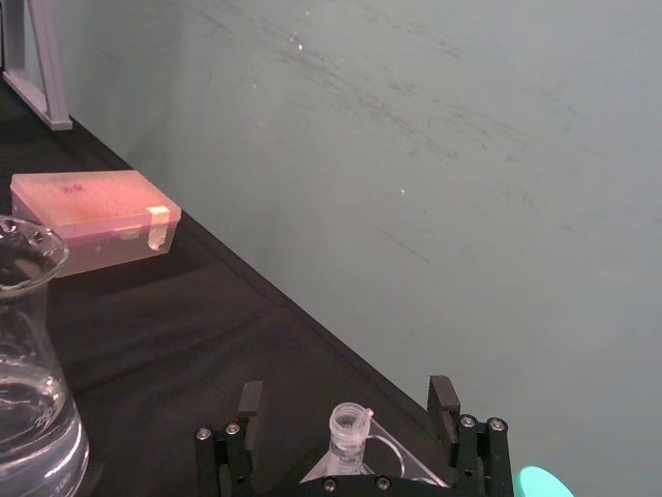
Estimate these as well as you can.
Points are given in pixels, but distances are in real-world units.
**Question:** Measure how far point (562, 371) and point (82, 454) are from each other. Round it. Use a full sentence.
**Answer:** In the real scene, point (562, 371) and point (82, 454) are separated by 65 centimeters, point to point.

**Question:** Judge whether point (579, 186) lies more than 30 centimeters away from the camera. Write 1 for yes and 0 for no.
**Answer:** 1

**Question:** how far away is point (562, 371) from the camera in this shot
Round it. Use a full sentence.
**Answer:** The range from the camera to point (562, 371) is 63 centimeters.

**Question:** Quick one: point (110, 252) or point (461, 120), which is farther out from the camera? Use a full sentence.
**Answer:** Of the two, point (461, 120) and point (110, 252), the farther is point (461, 120).

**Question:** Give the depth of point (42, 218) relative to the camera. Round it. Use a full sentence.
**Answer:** The estimated depth of point (42, 218) from the camera is 33 centimeters.

